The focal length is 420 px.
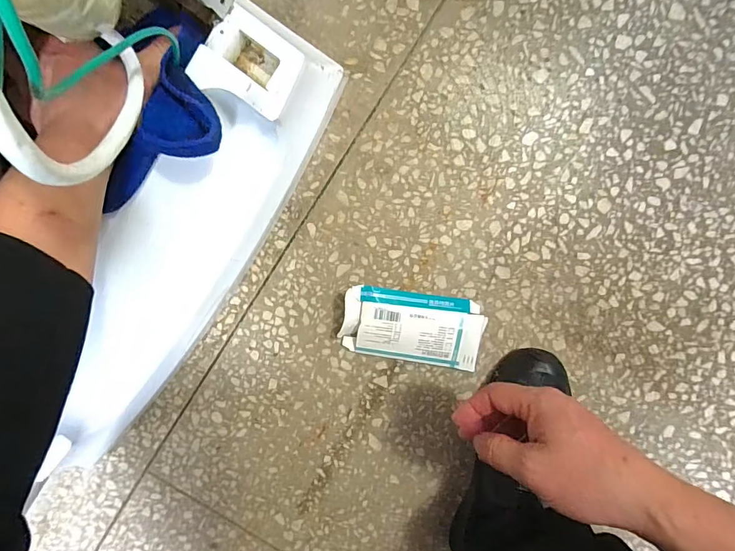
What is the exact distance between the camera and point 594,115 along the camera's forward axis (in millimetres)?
422

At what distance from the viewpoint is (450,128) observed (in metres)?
0.425

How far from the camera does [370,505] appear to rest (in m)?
0.501

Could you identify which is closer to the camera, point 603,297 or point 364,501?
point 603,297

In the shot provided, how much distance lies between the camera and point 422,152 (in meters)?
0.430

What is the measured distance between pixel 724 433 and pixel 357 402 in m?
0.414

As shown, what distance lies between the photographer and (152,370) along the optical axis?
426 millimetres

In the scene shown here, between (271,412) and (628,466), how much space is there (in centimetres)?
35.5

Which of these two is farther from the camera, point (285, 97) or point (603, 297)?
point (603, 297)

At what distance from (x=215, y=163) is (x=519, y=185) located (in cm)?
30.0

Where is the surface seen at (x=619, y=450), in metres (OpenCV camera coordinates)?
(0.155, 0.108, 0.261)

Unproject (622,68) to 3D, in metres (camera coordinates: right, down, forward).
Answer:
(0.252, -0.205, 0.412)

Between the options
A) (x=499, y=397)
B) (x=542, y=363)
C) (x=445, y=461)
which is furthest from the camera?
(x=445, y=461)

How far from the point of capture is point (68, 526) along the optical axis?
517 millimetres

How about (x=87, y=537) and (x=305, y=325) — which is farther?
(x=87, y=537)

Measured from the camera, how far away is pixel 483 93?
0.419 m

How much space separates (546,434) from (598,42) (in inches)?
14.72

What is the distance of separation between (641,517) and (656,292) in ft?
0.945

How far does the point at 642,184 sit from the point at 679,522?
1.058ft

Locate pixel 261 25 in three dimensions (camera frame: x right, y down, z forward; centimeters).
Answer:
(-8.6, -20.3, 33.6)

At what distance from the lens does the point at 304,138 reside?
0.391 meters

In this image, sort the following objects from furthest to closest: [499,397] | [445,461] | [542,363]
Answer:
[445,461] → [542,363] → [499,397]

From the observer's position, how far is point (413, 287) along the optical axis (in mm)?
455
